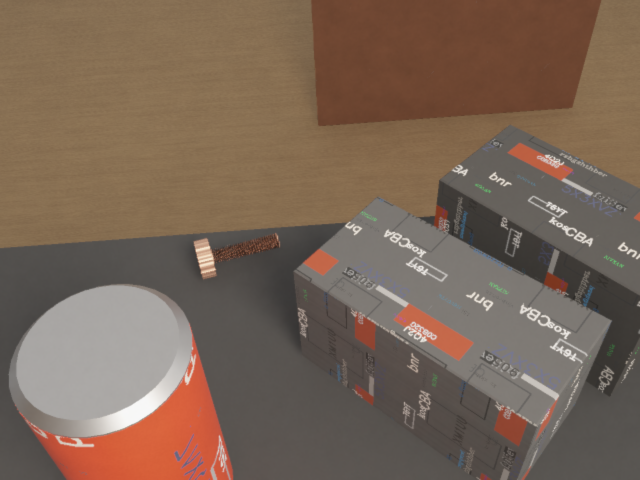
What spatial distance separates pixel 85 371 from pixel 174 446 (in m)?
0.044

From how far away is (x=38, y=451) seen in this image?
1.173 ft

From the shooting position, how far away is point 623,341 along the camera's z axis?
1.099ft

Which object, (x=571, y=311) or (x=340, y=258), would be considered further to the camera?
(x=340, y=258)

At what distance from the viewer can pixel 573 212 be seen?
1.140ft

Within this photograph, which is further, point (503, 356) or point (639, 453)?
point (639, 453)

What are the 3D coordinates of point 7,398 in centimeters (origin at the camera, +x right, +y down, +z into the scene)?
(-17.0, 8.6, 38.0)

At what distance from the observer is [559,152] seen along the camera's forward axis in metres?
0.379

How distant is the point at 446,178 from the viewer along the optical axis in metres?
0.368

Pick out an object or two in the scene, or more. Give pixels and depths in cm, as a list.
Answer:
- bolt [230, 253]: 42.8 cm

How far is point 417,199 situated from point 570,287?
4.828ft

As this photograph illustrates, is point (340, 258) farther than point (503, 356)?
Yes

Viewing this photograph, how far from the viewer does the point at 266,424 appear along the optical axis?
363 mm

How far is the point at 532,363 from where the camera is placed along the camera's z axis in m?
0.296

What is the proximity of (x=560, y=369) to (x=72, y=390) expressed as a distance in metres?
0.194

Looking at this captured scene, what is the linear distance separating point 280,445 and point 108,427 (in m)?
0.138

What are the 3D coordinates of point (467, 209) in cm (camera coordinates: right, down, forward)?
(7.7, -1.6, 36.6)

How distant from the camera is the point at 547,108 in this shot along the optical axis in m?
2.029
